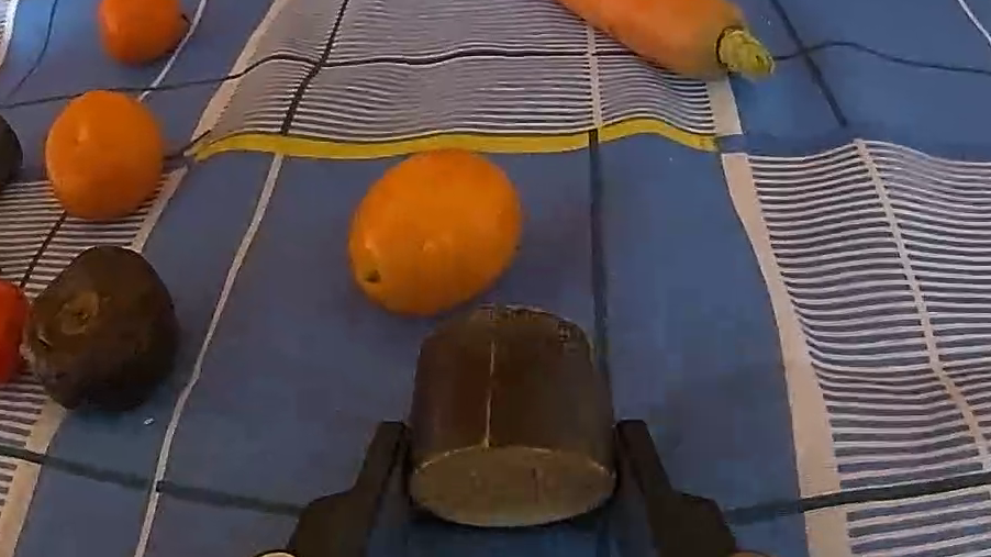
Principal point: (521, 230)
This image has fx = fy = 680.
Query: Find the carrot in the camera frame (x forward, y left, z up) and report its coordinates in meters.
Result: (0.192, -0.050, 0.073)
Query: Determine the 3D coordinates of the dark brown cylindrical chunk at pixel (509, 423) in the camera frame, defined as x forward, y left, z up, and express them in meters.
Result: (0.099, 0.000, -0.024)
